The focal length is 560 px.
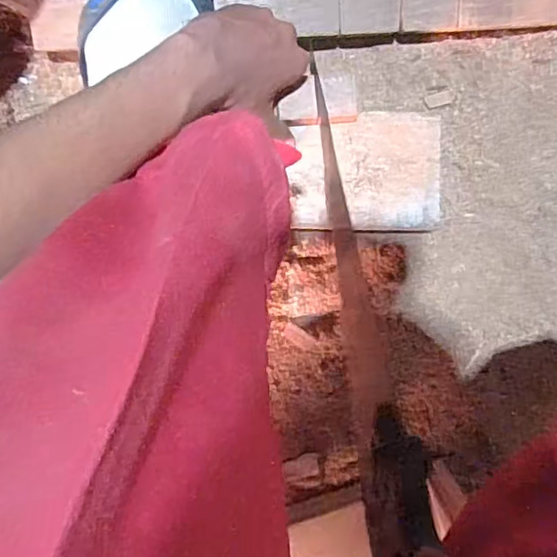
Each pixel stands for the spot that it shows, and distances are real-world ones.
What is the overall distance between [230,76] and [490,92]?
0.294 metres

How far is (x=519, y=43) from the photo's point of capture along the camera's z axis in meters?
0.535

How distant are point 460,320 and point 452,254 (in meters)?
0.074

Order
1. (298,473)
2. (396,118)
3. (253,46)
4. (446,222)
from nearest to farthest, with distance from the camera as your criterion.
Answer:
(253,46)
(396,118)
(446,222)
(298,473)

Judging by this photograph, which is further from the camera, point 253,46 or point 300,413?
point 300,413

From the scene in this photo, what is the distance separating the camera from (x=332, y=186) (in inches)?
19.58

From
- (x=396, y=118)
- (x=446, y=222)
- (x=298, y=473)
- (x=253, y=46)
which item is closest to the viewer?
(x=253, y=46)

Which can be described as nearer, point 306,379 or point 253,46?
point 253,46

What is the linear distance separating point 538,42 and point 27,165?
1.632ft

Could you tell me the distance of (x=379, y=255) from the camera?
58.3cm

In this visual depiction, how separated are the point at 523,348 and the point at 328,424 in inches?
9.08

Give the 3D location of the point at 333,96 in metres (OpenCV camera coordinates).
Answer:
(0.048, -0.159, 0.476)

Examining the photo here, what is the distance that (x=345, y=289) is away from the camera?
59.3 cm

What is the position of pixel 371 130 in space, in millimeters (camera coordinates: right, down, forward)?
(89, -139, 517)

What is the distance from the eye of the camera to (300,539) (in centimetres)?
64.9

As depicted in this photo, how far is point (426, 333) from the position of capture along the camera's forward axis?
0.617 metres

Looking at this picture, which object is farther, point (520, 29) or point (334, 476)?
point (334, 476)

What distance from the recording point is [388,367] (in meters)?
0.628

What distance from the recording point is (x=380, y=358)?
0.624 metres

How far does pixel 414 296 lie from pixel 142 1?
0.389 meters

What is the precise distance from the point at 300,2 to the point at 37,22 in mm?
236

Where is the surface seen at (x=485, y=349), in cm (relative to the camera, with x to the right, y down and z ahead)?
(22.8, 7.7, 62.4)

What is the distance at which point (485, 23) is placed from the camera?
1.673ft
